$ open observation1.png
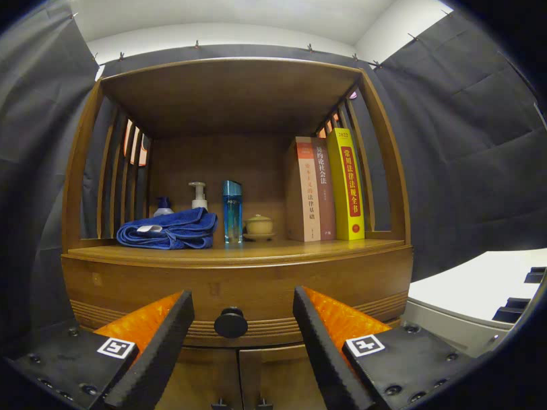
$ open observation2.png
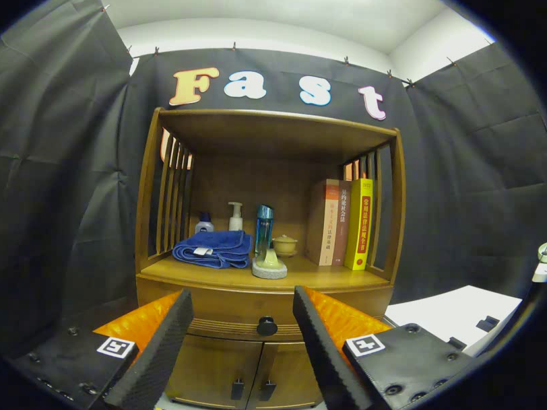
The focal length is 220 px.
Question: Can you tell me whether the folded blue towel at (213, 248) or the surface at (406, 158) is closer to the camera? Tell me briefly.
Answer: the folded blue towel at (213, 248)

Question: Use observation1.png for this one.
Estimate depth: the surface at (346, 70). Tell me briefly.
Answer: Approximately 38 cm.

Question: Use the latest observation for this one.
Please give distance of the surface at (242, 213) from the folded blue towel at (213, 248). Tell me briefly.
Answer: 27 cm

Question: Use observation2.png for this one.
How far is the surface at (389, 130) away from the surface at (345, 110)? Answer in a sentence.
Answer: My estimate is 95 cm.

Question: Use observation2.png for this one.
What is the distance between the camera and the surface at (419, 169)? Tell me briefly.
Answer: Depth: 130 cm.

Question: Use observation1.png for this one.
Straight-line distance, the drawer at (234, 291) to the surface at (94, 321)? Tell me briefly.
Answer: ~25 cm

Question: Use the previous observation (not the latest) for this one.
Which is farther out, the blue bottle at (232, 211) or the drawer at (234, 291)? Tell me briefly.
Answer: Looks like the blue bottle.

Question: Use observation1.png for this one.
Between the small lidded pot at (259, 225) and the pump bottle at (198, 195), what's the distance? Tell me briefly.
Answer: approx 21 cm

